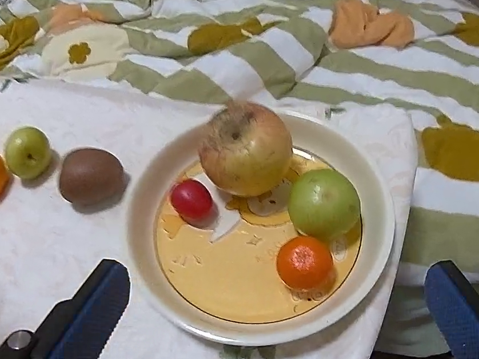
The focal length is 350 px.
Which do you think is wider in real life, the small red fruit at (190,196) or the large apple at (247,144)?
large apple
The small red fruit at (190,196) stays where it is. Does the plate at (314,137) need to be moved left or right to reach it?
left
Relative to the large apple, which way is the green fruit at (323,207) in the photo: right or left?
right
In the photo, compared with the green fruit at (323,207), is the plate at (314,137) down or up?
up
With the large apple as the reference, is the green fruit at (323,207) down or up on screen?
down
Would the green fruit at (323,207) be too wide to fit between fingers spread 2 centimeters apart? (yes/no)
yes
